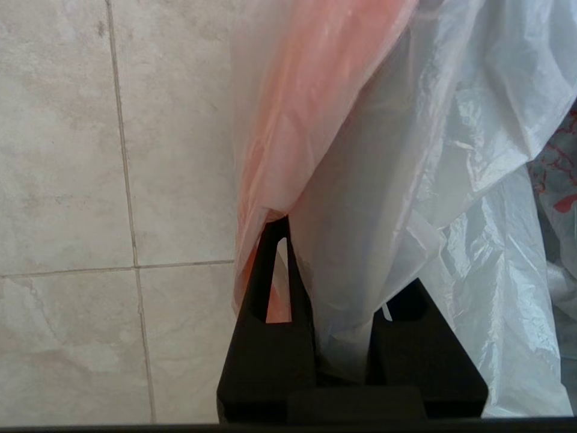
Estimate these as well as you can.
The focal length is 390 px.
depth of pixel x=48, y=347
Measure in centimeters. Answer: ~35.2 cm
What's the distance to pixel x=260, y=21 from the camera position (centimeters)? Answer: ~30.5 cm
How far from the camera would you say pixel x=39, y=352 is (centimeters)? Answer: ~35.2 cm
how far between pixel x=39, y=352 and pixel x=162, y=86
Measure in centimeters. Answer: ~26.4 cm
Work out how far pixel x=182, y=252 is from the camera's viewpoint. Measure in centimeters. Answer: ~35.2 cm
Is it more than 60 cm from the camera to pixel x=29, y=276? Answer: Nope
